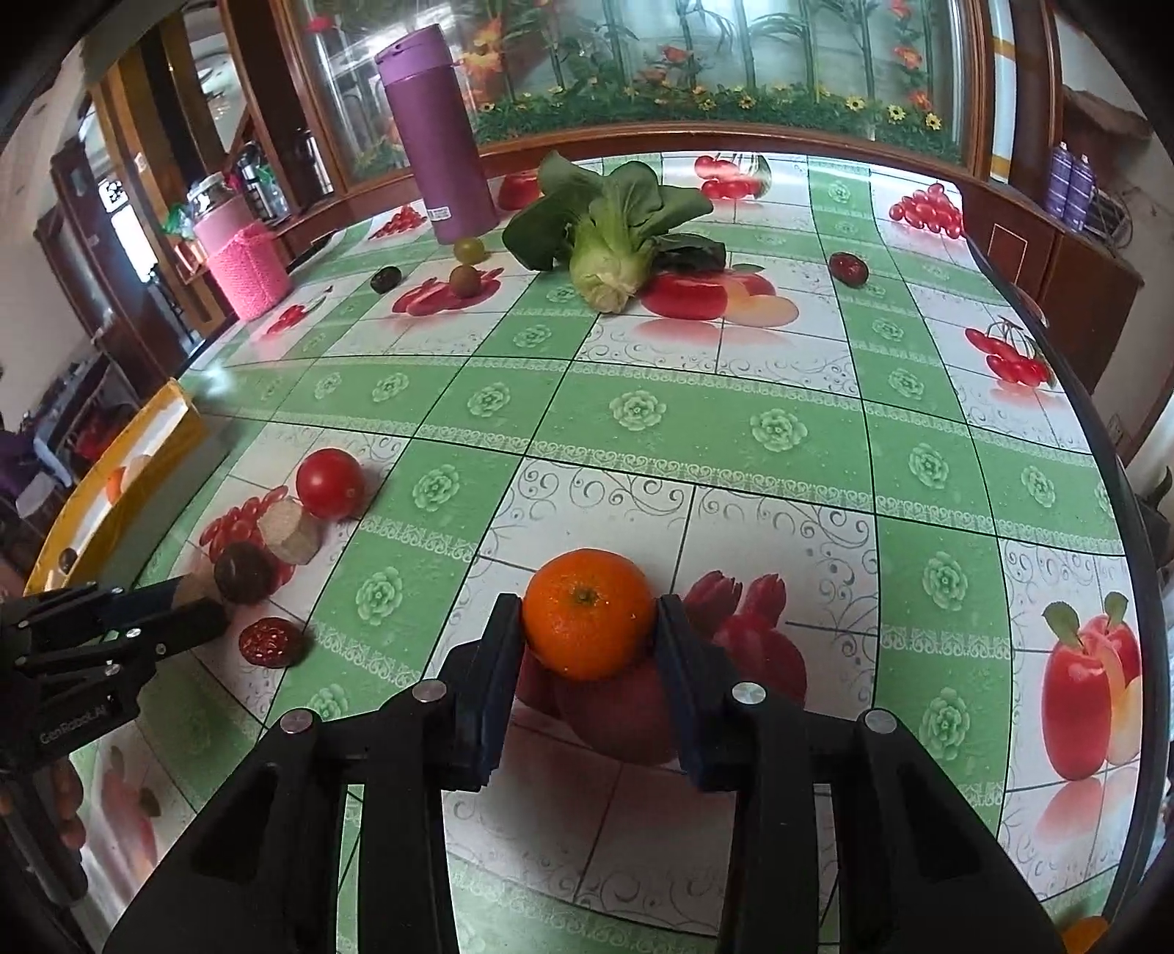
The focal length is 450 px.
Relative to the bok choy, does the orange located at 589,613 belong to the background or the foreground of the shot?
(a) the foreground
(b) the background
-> (a)
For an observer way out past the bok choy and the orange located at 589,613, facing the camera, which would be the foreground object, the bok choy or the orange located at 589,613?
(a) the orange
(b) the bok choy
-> (b)
